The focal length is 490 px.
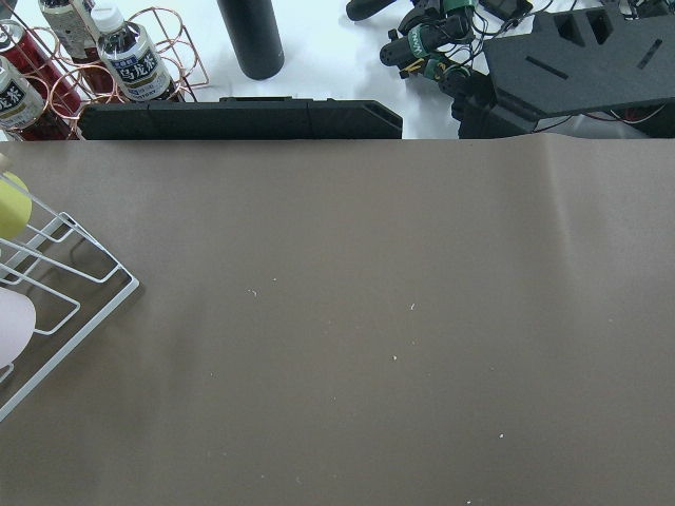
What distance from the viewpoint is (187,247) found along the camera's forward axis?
0.544 meters

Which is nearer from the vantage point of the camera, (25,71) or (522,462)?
(522,462)

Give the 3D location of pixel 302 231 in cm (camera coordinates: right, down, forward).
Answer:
(-4.0, -2.7, 54.1)

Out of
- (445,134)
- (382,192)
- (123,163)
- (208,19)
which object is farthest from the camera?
(208,19)

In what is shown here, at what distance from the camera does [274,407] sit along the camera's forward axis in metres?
0.472

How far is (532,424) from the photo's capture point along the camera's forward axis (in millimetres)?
449

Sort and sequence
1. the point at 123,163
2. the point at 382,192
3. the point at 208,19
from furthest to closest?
the point at 208,19 → the point at 123,163 → the point at 382,192

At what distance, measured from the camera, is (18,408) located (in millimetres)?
490

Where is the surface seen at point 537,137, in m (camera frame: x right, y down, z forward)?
(0.229, -0.136, 0.564)

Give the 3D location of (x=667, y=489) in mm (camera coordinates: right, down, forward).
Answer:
(285, 203, 421)

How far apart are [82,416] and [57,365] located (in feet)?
0.207

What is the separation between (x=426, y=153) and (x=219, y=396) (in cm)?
34.8

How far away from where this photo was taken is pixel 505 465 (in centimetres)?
43.8

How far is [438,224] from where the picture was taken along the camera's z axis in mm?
532

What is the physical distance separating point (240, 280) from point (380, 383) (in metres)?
0.181

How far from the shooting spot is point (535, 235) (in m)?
0.519

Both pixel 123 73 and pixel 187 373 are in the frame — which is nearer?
pixel 187 373

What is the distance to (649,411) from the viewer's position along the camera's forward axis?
0.446m

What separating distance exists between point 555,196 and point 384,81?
321mm

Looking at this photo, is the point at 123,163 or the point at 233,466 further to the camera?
the point at 123,163

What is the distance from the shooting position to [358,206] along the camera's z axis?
1.799ft

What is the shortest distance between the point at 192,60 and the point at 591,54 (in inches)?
21.97

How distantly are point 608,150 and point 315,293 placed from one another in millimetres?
365
